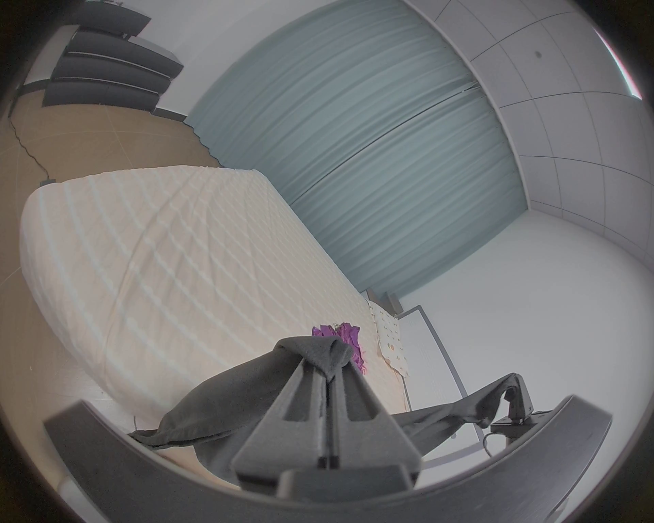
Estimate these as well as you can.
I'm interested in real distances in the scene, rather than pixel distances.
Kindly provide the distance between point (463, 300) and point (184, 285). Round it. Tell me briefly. Just about 208 cm.
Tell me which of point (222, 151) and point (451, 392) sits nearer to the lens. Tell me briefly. Pretty sure it's point (451, 392).
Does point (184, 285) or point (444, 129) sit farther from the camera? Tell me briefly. It would be point (444, 129).
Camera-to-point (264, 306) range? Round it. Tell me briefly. 58 cm from the camera.
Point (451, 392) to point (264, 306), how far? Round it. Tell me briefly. Estimated: 142 cm.
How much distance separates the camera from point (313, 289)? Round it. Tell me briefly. Close to 96 cm.
